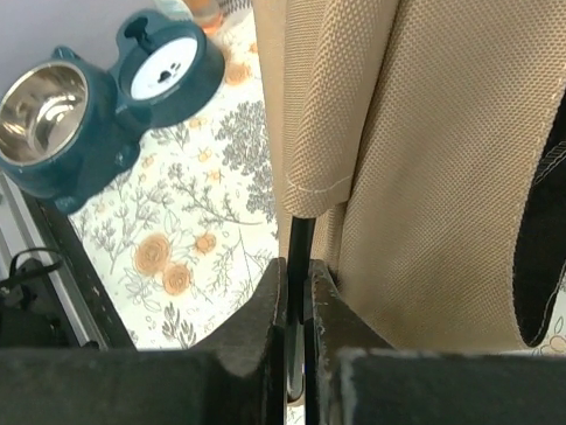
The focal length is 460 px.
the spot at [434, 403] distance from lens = 3.1 cm
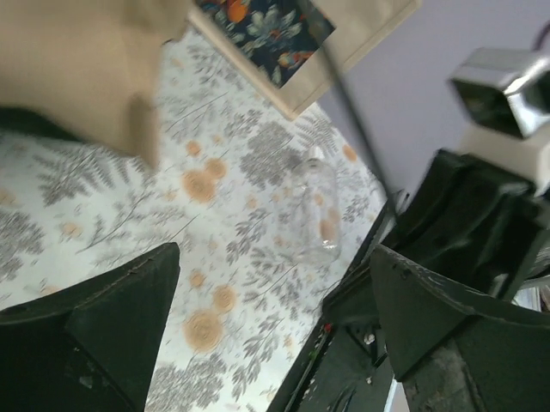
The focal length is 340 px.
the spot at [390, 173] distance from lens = 75.1 cm
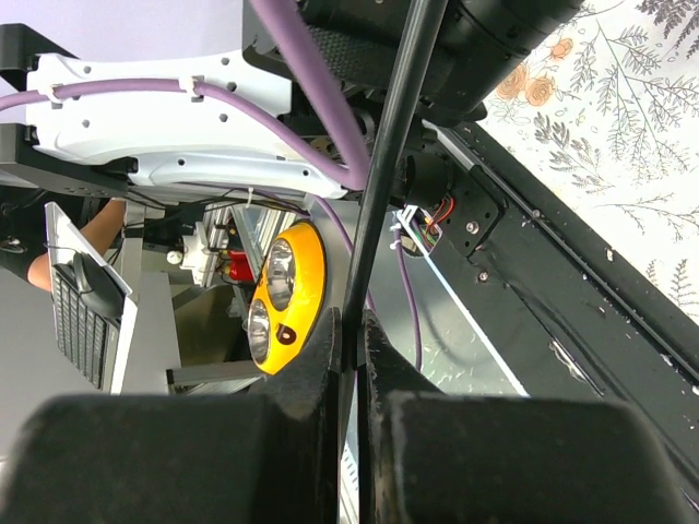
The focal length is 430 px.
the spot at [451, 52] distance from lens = 18.1 cm
